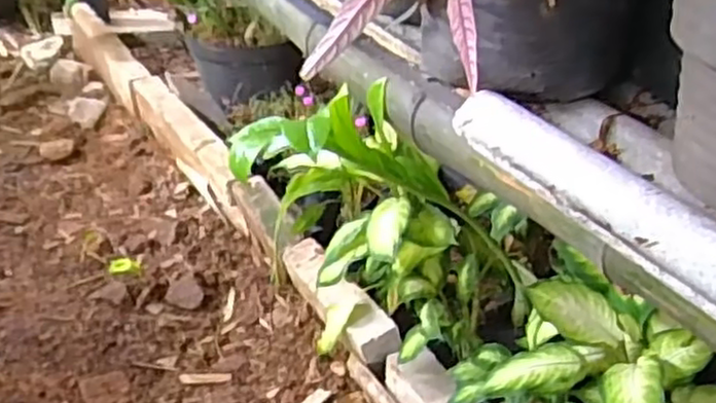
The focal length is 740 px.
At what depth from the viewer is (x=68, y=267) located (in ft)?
5.55

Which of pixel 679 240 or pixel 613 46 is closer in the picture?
pixel 679 240

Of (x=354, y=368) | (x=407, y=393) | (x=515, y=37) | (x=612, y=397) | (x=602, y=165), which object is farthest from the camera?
(x=354, y=368)

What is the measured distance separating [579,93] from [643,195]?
0.17 metres

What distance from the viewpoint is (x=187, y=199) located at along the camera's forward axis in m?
1.89

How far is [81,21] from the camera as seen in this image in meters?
2.41

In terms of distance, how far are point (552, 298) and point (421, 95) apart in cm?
29.0

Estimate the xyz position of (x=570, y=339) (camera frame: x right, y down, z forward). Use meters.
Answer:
(0.261, 0.169, 0.870)

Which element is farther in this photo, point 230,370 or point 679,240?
point 230,370

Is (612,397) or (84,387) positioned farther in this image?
(84,387)

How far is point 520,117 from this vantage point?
580 mm

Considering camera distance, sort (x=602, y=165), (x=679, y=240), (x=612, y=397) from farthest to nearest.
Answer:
(x=612, y=397)
(x=602, y=165)
(x=679, y=240)

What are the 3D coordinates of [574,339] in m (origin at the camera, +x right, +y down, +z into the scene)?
(0.265, 0.169, 0.867)

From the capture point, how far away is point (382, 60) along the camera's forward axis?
0.88 m

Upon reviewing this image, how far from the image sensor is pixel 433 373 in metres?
1.18

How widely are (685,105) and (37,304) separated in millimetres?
1439

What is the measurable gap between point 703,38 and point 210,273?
1.36 metres

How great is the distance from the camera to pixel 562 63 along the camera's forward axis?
23.48 inches

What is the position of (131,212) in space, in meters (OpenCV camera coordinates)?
(-0.525, 0.032, 1.867)

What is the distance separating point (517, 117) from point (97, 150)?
1.72 m

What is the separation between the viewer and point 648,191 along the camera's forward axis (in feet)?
1.52

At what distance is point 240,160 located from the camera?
80.5cm

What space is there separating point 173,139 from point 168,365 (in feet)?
2.32
